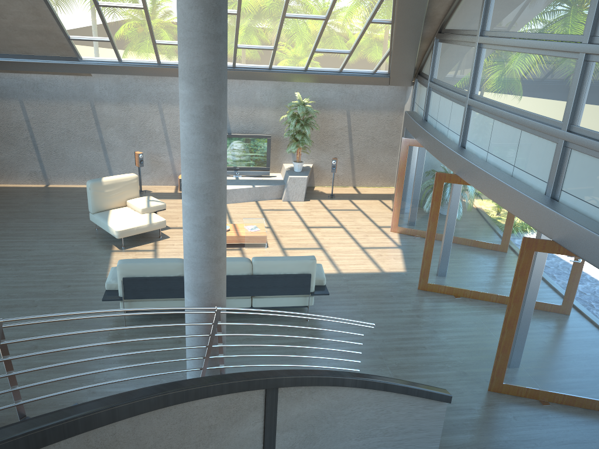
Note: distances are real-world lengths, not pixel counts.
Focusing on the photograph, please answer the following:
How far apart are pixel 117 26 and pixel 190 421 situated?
27.0ft

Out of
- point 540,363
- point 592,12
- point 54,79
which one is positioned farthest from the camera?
point 54,79

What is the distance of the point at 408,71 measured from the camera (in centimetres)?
1119

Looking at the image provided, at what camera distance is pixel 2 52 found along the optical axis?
10.1 metres

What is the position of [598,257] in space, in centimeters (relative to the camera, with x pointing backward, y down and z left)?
(-475, 30, -274)

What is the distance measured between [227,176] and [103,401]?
34.7 ft

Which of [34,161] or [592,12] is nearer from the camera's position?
[592,12]

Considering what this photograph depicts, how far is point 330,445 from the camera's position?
13.4 feet

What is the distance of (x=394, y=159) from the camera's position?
13524mm

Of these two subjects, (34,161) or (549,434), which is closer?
(549,434)

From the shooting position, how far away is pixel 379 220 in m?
11.4

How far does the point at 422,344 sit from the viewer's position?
6972 millimetres

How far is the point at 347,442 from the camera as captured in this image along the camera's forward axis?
165 inches

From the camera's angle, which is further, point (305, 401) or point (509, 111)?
point (509, 111)

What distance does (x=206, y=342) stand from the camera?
480 centimetres

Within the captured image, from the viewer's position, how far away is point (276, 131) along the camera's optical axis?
12.8m

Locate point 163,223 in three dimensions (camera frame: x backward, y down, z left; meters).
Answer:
(-9.66, -0.02, 2.53)

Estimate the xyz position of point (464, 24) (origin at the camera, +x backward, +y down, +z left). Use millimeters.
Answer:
(-8316, -3202, -2649)

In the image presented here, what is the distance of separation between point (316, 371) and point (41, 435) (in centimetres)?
214

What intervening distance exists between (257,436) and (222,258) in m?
1.67

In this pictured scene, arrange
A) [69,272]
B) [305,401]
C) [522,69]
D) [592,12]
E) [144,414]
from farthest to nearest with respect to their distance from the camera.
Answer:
1. [69,272]
2. [522,69]
3. [592,12]
4. [305,401]
5. [144,414]

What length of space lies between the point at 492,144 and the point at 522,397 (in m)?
3.30

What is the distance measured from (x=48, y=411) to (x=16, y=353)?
1243 millimetres
